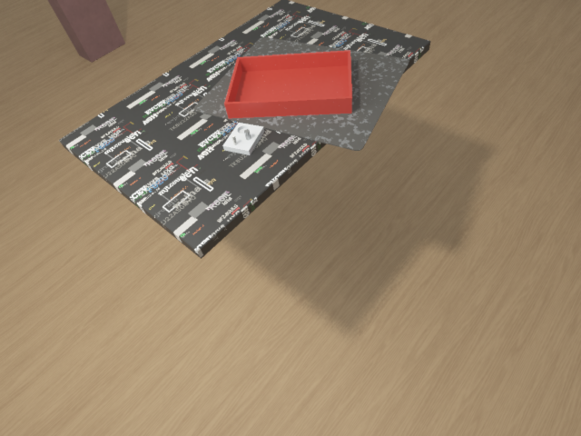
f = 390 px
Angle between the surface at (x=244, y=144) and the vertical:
88°
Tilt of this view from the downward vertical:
38°
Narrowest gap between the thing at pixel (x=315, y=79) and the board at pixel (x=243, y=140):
3 cm
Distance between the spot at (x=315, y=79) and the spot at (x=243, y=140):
26 cm
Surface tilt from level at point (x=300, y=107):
90°
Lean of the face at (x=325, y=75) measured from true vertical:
90°
